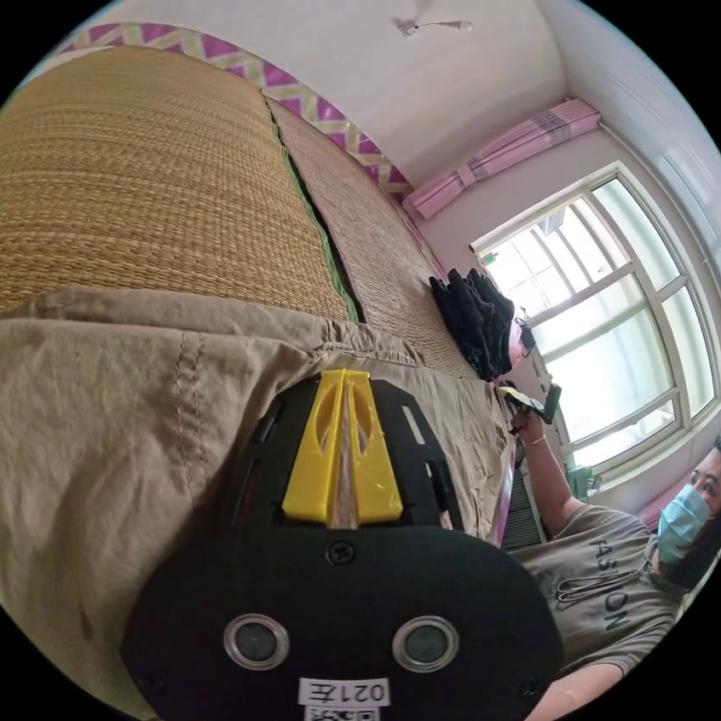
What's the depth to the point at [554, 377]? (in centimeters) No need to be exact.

210cm

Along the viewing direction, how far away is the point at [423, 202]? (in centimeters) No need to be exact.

238cm

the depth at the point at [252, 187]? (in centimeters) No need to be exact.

35cm

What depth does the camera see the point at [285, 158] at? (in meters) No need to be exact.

0.55m

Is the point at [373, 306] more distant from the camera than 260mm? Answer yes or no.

yes

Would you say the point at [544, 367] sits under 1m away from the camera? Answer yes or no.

no

